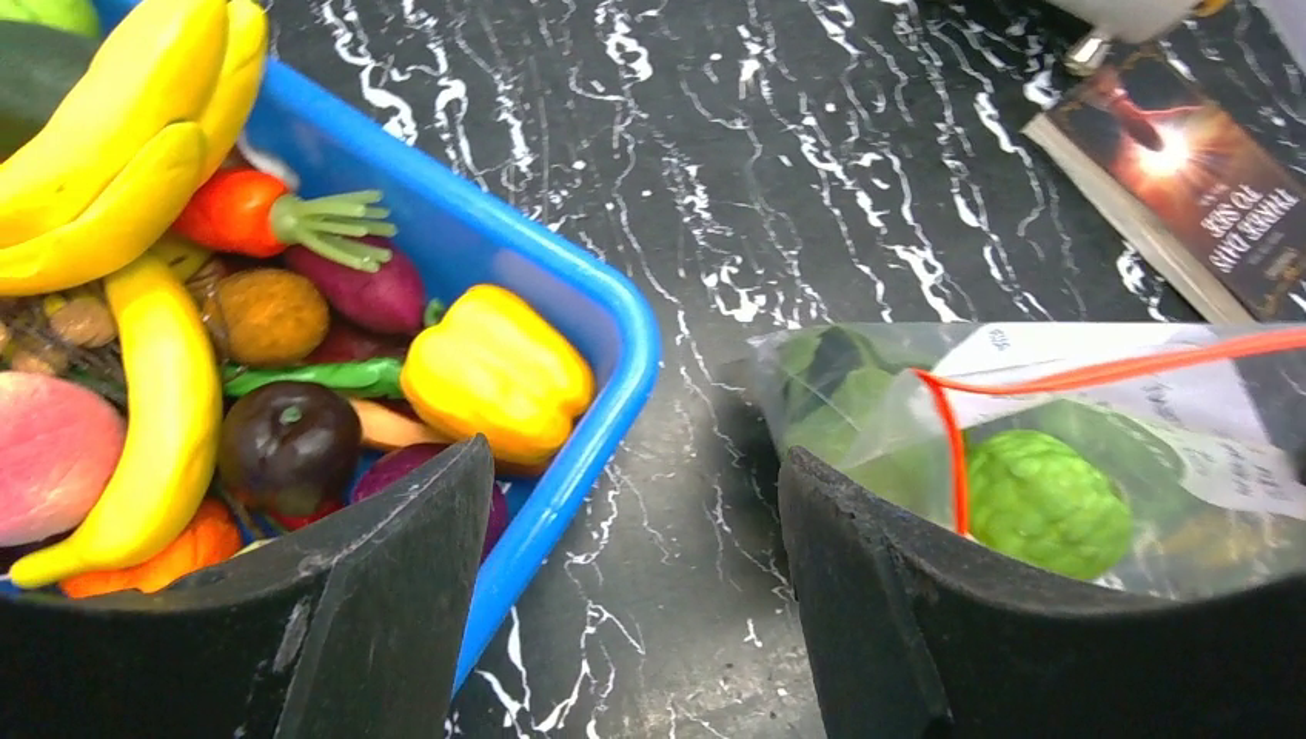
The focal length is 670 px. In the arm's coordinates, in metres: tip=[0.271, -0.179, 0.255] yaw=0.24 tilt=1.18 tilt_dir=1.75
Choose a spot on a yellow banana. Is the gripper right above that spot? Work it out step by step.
Yellow banana: at (151, 496)
Where the gripper would land: (582, 532)
Error right in the picture ≈ -0.187 m
Error up in the picture ≈ 0.007 m
Picture right, in the arm's axes = (cos(yaw), sin(yaw)) = (cos(0.24), sin(0.24)) = (0.971, 0.238)
Picture up, in the arm's axes = (-sin(yaw), cos(yaw)) = (-0.238, 0.971)
Move = error right × picture right + error up × picture up = -0.187 × (0.971, 0.238) + 0.007 × (-0.238, 0.971) = (-0.183, -0.038) m
Goal = tip + move = (0.271, -0.179) + (-0.183, -0.038) = (0.088, -0.217) m
Distance to move = √((-0.183)² + (-0.038)²) = 0.187 m
Lined up (within 0.02 m)? 0.187 ≥ 0.02, so no
